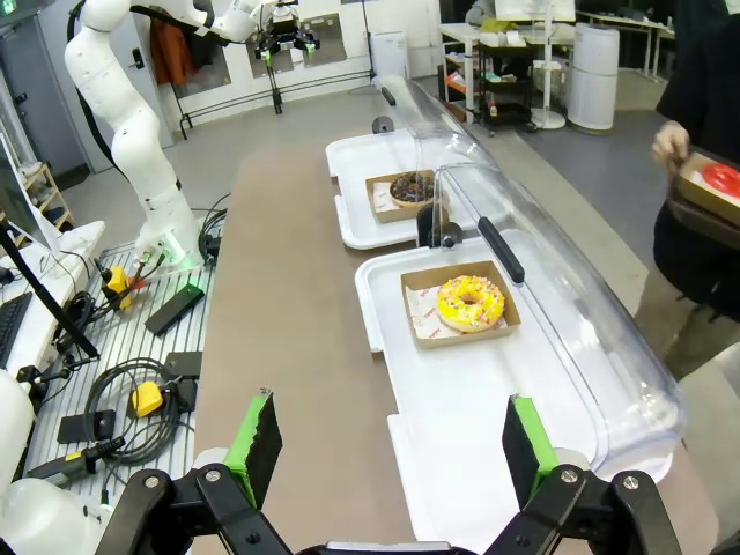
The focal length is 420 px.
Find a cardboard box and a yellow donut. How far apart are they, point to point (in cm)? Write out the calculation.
Cardboard box: at (424, 280), depth ≈ 62.1 cm
Yellow donut: at (471, 303), depth ≈ 56.7 cm
Gap across the image ≈ 6.6 cm
Depth gap = 62.1 − 56.7 = 5.4 cm
Straight-line distance = √(gap across the image² + depth gap²) = √(6.6² + 5.4²) = 8.5 cm
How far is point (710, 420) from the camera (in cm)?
115.3
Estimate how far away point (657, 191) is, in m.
2.24
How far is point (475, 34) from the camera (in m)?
2.75
